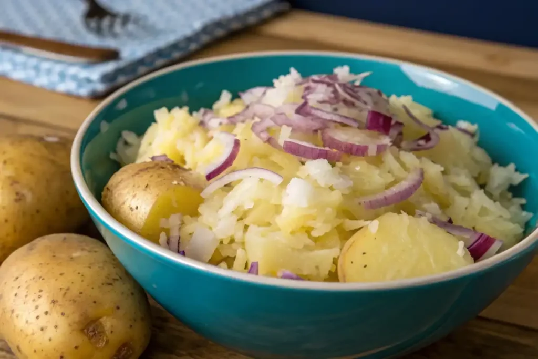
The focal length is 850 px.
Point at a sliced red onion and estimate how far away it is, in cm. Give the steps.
Pixel: (469, 237)
Edges: (416, 211), (496, 252)
Span in pixels = √((496 − 416)² + (252 − 211)²) = 90 px
Real span ≈ 4.0 cm
Distance = focal length × real span ÷ span in pixels = 850 × 4.0 ÷ 90 = 37.8 cm
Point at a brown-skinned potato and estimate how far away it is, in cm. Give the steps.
Pixel: (152, 195)
Edges: (102, 204), (204, 184)
Span in pixels = √((204 − 102)² + (204 − 184)²) = 104 px
Real span ≈ 4.9 cm
Distance = focal length × real span ÷ span in pixels = 850 × 4.9 ÷ 104 = 40.0 cm
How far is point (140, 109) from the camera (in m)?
0.48
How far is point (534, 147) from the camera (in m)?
0.45
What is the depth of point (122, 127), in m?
0.47
